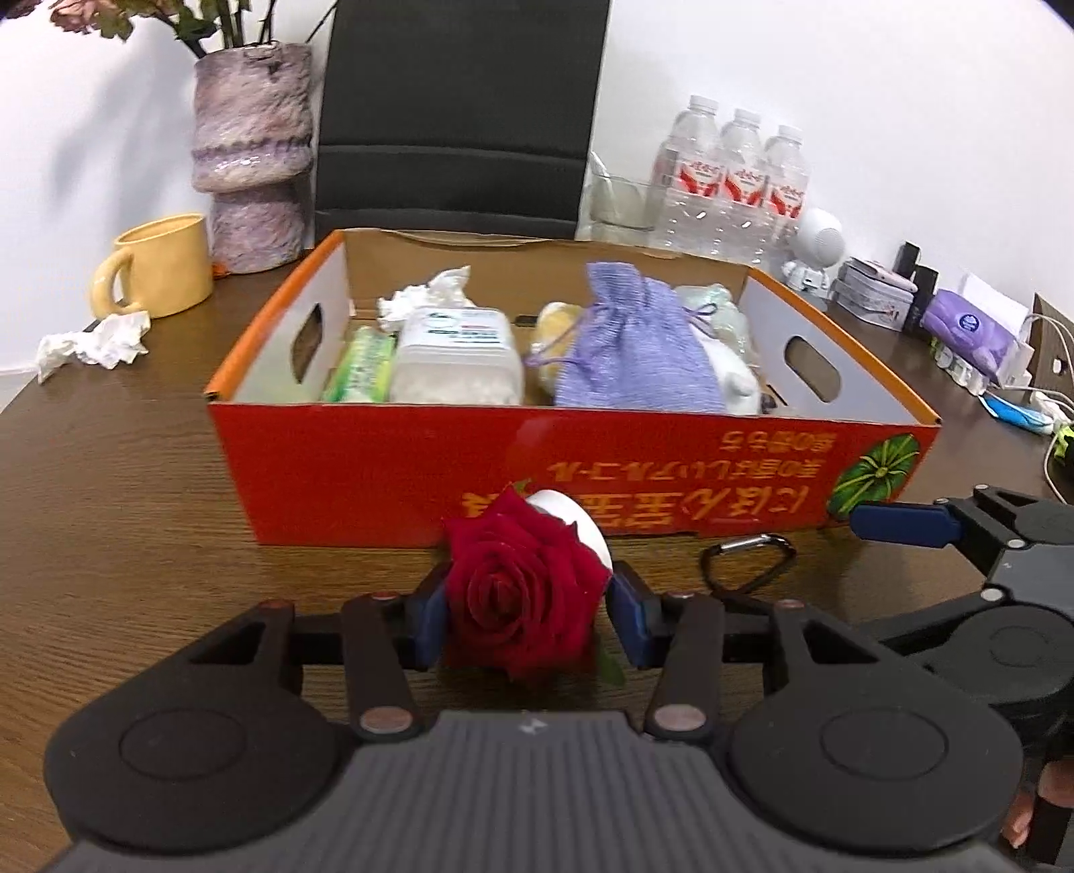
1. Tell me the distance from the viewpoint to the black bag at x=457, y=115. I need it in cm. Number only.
37.4
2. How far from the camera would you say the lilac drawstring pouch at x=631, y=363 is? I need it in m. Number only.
0.237
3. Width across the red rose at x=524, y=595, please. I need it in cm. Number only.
4.3
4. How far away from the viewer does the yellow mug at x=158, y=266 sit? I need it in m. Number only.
0.317
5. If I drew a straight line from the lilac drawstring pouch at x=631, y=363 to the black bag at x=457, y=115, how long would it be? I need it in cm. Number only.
31.5
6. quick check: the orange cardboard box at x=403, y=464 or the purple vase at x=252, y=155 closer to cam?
orange cardboard box
